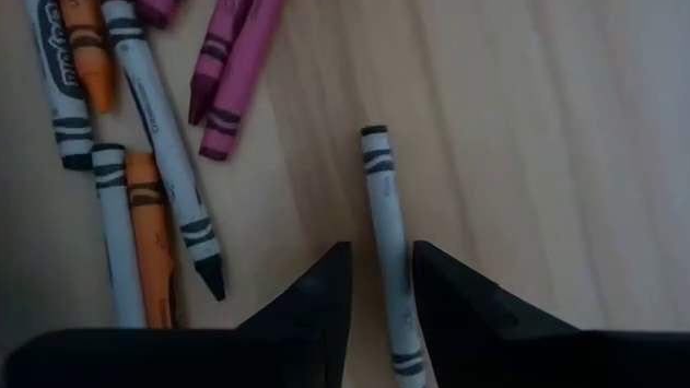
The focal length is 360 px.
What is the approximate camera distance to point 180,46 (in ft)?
0.348

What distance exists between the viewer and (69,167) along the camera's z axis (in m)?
0.100

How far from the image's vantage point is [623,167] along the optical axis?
0.115m

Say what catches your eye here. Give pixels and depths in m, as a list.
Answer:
- lone grey crayon [381, 204]: 0.105 m

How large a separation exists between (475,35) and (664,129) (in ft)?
0.233

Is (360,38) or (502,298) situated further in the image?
(360,38)

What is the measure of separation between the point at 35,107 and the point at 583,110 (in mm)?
168

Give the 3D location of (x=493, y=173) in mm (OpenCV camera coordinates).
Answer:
(47, -7, 112)

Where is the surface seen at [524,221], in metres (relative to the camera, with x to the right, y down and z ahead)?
(0.058, 0.009, 0.113)

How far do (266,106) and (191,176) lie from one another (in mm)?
30

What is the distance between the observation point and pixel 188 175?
0.102 m

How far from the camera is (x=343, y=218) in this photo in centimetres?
10.9

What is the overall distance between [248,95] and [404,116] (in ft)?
0.155

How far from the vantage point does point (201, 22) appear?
10.7 centimetres

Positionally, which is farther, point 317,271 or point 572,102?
point 572,102

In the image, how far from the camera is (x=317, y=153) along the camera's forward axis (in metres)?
0.109

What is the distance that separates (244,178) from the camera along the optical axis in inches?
4.23
